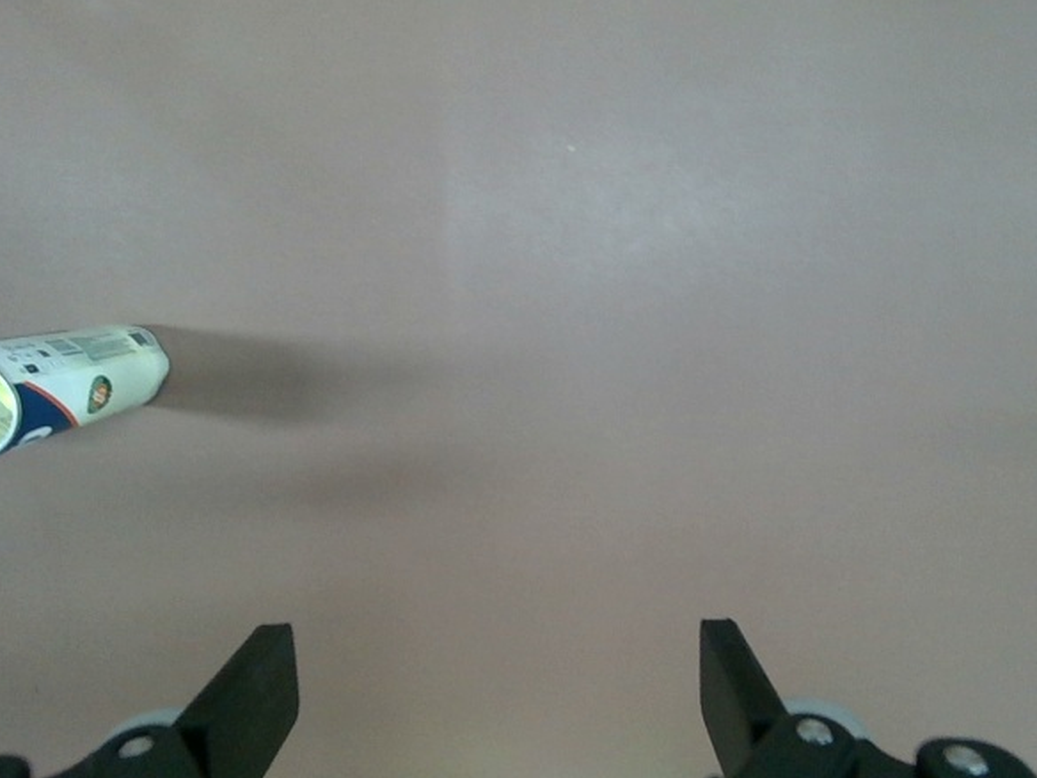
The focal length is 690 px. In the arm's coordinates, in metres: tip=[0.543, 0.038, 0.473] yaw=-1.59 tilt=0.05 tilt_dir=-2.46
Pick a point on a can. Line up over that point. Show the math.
Can: pixel (45, 384)
Spot straight below the gripper: (511, 370)
Error right in the picture ~ -0.296 m
Error up in the picture ~ 0.020 m (measured parallel to the ground, though from here the point appears below the landing spot)
Picture right, in the arm's axes = (cos(yaw), sin(yaw)) = (cos(-1.59), sin(-1.59)) = (-0.019, -1.000)
Picture up, in the arm's axes = (-sin(yaw), cos(yaw)) = (1.000, -0.019)
Move = error right * picture right + error up * picture up = -0.296 * (-0.019, -1.000) + 0.020 * (1.000, -0.019) = (0.026, 0.296) m
Target = tip + move = (0.543, 0.038) + (0.026, 0.296) = (0.569, 0.334) m
Length of the move = sqrt(0.026**2 + 0.296**2) = 0.297 m
Lined up before moving (within 0.02 m)? 0.297 >= 0.02, so no
